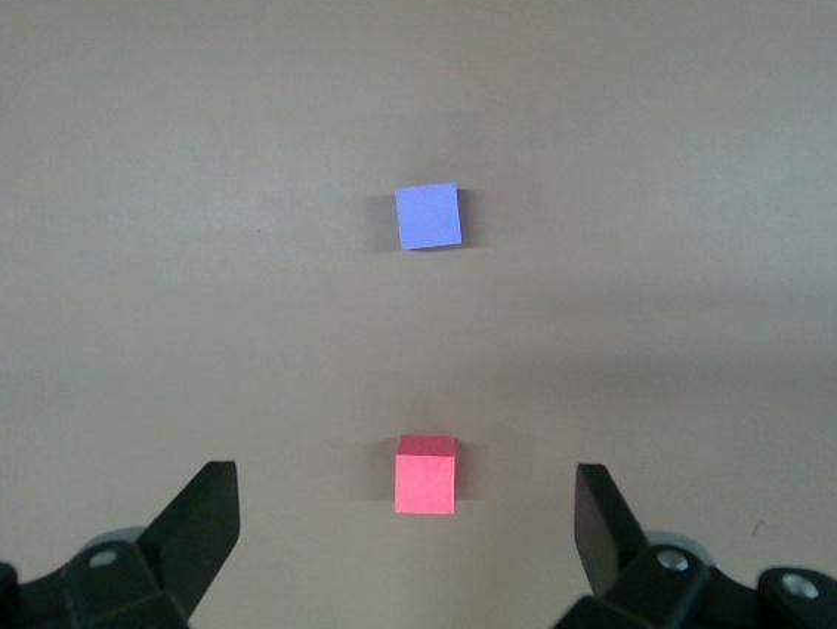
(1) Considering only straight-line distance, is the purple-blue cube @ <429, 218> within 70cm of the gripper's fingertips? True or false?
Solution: True.
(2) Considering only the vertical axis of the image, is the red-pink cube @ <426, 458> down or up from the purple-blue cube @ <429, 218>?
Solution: Down.
